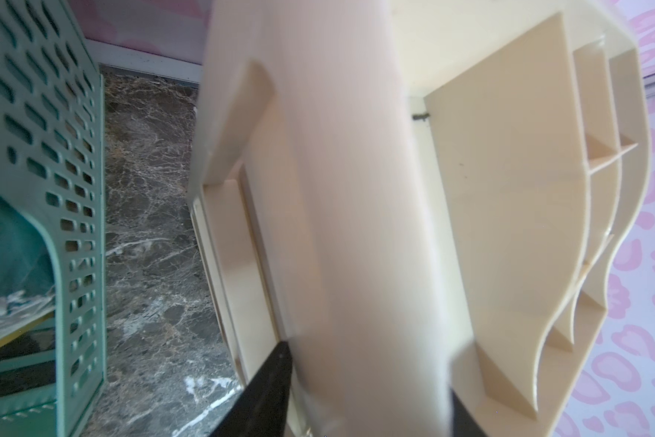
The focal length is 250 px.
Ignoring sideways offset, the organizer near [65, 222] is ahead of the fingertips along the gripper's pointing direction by 3in.
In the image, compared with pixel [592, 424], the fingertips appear higher.
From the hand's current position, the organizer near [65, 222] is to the left.
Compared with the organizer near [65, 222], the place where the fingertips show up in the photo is lower.
